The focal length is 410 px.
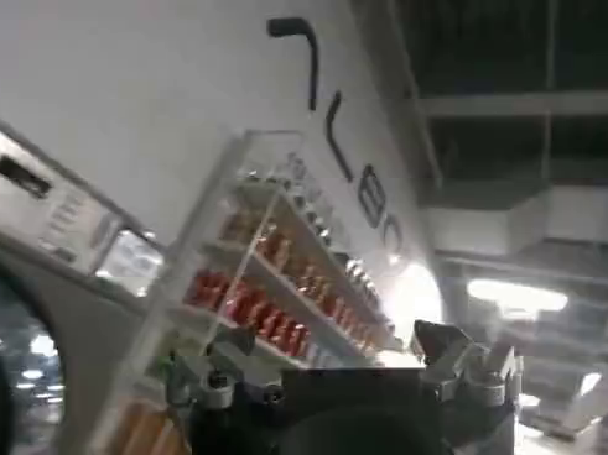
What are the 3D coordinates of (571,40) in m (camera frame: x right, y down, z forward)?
(2.429, -1.701, 3.622)

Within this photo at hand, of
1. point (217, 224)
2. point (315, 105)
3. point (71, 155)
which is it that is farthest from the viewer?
point (315, 105)

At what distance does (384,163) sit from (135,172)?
277.8 centimetres

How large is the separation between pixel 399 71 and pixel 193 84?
262.9 cm

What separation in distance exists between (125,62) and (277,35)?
1.044 metres

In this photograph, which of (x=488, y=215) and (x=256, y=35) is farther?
(x=488, y=215)

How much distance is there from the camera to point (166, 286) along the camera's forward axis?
1747 millimetres

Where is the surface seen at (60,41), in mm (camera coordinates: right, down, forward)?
(-765, -584, 1319)

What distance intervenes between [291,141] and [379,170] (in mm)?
1523

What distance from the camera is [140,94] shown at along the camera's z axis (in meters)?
1.589

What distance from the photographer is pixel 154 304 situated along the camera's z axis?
1711 mm

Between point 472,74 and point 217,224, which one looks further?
point 472,74

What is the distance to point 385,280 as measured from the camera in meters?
4.382

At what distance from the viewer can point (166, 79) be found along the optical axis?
1.689 metres

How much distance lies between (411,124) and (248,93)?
2.734 m

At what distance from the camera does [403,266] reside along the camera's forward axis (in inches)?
190.15

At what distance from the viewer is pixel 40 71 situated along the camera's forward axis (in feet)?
4.182

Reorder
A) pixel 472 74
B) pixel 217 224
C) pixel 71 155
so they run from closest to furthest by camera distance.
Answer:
pixel 71 155 < pixel 217 224 < pixel 472 74

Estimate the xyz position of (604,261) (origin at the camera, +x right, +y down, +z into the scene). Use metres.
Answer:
(3.946, 0.445, 5.164)

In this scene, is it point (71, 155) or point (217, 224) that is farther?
point (217, 224)

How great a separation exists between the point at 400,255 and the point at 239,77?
3.199 meters

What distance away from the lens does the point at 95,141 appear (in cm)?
144.9

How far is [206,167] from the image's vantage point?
193.3cm
